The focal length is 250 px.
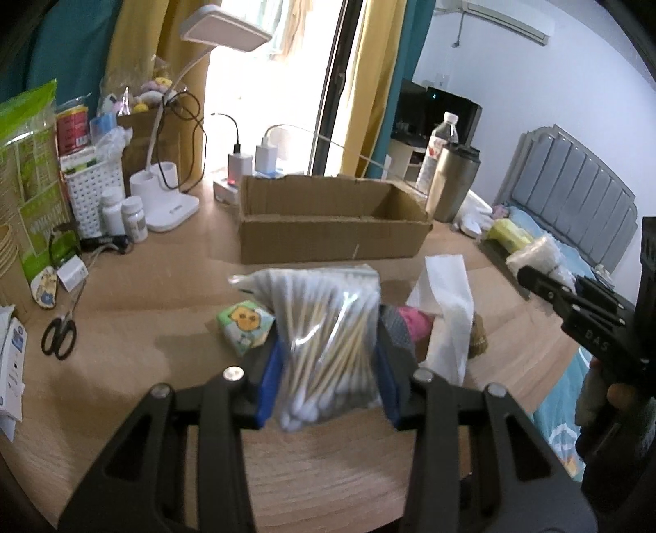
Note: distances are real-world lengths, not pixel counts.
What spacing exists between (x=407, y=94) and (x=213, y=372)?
5.995ft

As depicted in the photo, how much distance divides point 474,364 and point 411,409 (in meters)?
0.232

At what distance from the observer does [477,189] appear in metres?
1.861

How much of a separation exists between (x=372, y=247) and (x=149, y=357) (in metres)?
0.290

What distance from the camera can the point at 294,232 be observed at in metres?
0.273

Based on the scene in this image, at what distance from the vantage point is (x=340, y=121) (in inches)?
46.83

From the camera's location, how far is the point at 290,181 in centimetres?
35.7

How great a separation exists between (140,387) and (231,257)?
195mm

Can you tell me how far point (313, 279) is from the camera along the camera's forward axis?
0.115 metres

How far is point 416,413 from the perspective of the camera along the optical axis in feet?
0.208

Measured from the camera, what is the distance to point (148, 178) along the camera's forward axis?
29.8 cm

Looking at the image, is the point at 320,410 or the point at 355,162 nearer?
the point at 320,410

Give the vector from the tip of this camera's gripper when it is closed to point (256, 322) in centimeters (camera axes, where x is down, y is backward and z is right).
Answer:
(1.6, -7.9, -6.1)

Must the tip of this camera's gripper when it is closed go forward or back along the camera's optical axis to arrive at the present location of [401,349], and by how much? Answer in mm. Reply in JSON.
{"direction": "back", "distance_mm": 37}

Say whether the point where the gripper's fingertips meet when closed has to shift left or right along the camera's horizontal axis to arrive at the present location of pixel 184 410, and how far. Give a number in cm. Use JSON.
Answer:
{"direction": "left", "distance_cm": 4.5}

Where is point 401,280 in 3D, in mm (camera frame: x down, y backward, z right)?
(22, -328, 100)

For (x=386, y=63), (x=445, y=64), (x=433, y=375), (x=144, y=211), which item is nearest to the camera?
(x=433, y=375)

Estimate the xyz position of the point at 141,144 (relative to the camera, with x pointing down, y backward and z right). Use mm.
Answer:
(-210, -311, -323)

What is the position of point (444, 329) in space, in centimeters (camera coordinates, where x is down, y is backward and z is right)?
(6.2, -21.6, 11.3)

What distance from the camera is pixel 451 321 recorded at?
222mm

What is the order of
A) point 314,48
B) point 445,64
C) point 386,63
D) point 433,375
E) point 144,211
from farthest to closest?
point 445,64 > point 314,48 > point 386,63 > point 144,211 > point 433,375

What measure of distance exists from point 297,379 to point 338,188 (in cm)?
34.0

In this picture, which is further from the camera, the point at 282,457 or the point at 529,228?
the point at 529,228

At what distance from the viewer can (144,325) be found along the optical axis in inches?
7.92

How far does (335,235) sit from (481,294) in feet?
0.805

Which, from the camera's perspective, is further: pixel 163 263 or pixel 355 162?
pixel 355 162

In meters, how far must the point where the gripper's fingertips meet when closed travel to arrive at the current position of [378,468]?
0.135
